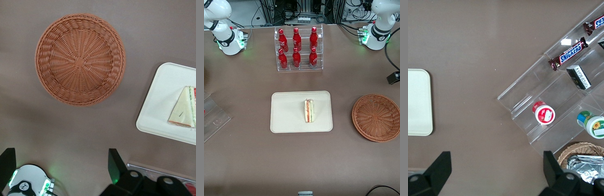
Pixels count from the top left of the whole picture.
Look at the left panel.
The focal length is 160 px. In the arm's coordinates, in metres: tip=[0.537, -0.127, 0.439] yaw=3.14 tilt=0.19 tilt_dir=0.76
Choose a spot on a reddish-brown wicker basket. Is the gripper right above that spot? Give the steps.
Reddish-brown wicker basket: at (80, 59)
Spot straight below the gripper: (87, 79)
Gap right in the image ≈ -0.024 m
Gap up in the image ≈ 0.071 m
Image right, in the arm's axes = (cos(yaw), sin(yaw)) = (cos(3.14), sin(3.14)) = (-1.000, 0.002)
Image up, in the arm's axes = (-sin(yaw), cos(yaw)) = (-0.002, -1.000)
Move = gap right × image right + gap up × image up = -0.024 × (-1.000, 0.002) + 0.071 × (-0.002, -1.000) = (0.024, -0.071) m
Target = tip + move = (0.537, -0.127) + (0.024, -0.071) = (0.561, -0.198) m
Distance to move = √(0.024² + (-0.071)²) = 0.075 m
Lined up (within 0.02 m)? 0.075 ≥ 0.02, so no
